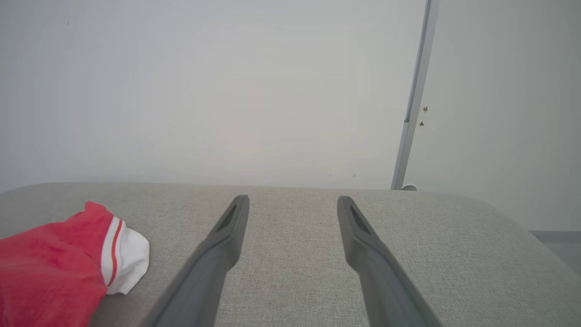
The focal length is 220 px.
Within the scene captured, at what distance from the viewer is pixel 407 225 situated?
32.3 cm

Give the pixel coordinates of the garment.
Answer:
(55, 263)

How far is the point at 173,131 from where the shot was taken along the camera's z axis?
56.0 centimetres

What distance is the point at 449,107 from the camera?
565 millimetres

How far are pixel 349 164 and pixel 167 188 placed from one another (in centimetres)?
41.6

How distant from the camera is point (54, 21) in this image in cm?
47.5

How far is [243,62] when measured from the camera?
1.625 feet

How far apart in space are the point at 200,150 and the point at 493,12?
75.5cm

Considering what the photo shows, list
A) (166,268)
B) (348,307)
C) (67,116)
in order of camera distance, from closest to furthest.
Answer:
(348,307)
(166,268)
(67,116)

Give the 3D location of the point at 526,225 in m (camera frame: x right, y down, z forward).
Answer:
(0.755, 0.200, 0.691)

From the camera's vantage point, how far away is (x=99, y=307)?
212 mm

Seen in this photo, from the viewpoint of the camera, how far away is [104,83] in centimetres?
52.2

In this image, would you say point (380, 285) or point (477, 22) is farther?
point (477, 22)

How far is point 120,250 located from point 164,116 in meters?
0.382

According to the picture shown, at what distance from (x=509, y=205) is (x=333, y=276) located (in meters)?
0.752

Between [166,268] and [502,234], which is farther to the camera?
[502,234]

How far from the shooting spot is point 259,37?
0.476 m

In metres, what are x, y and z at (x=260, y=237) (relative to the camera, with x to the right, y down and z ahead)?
(-0.039, 0.098, 0.296)
